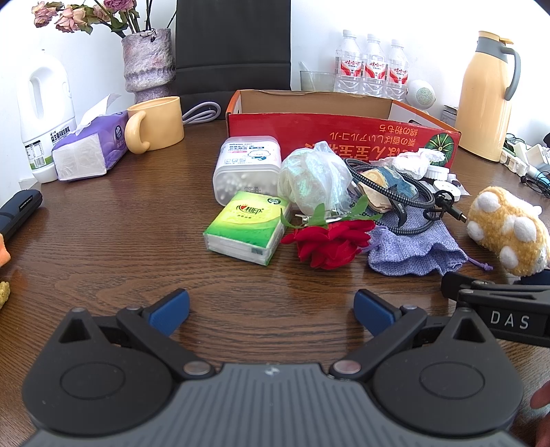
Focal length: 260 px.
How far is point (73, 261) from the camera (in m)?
0.179
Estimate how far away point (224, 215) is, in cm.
19.5
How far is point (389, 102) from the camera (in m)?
0.459
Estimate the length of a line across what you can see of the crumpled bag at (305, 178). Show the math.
Real span ~ 6.0 cm
Edge pixels: (278, 178), (352, 179)
Span in the image = sqrt((352 - 278)**2 + (179 - 178)**2) = 74 px
